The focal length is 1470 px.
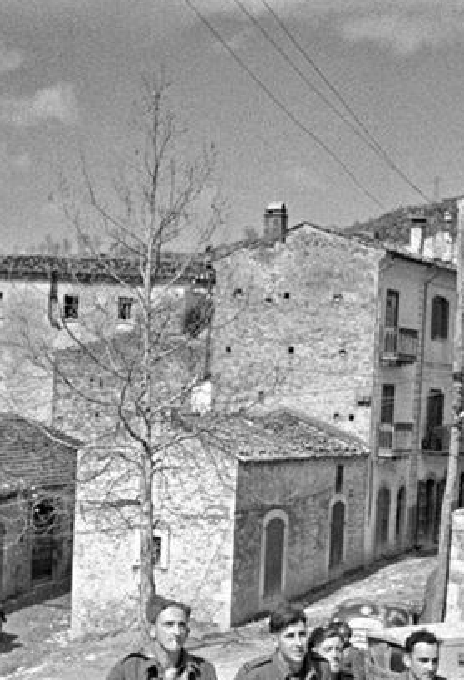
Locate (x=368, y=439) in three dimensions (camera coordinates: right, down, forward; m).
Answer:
(3.72, 2.72, 40.25)

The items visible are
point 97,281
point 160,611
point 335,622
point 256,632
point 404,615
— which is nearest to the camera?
point 160,611

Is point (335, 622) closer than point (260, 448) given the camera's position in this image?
Yes

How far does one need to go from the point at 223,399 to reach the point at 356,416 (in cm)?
368

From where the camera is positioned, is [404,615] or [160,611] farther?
[404,615]

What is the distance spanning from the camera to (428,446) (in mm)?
43861

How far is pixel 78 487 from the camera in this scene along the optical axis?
3208cm

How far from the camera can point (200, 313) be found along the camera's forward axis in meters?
43.9

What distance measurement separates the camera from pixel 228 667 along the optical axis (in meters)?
24.4

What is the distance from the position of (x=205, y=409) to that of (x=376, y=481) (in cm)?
611

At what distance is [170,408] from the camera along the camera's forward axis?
2860cm

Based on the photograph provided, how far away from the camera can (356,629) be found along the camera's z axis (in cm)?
1681

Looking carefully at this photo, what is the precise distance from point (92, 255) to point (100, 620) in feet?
26.9

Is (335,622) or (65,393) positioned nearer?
(335,622)

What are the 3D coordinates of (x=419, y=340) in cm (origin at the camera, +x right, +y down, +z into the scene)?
(547, 2, 4339)

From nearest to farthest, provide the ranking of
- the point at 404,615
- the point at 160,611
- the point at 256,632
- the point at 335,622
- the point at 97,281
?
1. the point at 160,611
2. the point at 335,622
3. the point at 404,615
4. the point at 256,632
5. the point at 97,281

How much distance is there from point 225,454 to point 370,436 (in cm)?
1040

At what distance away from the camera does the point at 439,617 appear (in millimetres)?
27900

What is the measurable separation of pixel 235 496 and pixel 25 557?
11415 millimetres

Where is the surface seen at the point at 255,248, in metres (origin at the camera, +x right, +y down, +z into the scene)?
(0.66, -2.59, 42.68)

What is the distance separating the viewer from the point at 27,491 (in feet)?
130

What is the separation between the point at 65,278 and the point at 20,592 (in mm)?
17856

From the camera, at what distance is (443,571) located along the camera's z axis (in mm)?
27140
